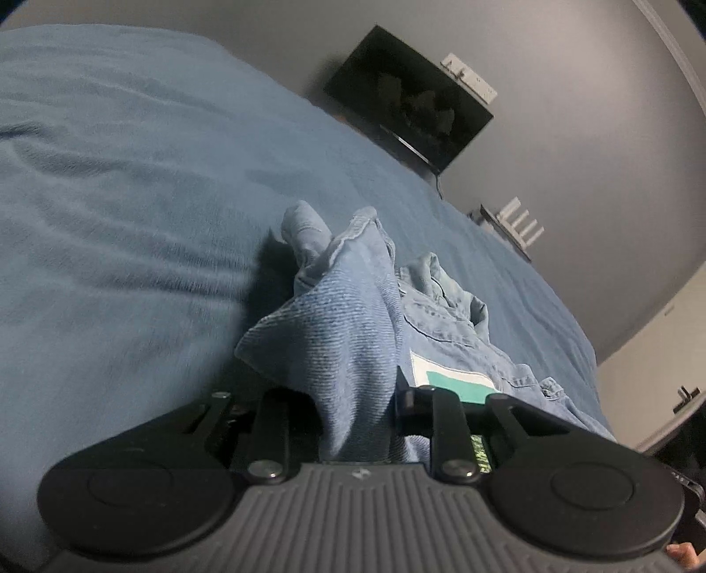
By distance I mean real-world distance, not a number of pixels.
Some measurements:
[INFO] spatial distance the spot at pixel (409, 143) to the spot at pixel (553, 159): 0.89 metres
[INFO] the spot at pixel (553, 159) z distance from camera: 1.58 metres
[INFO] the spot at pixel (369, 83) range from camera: 1.39 metres
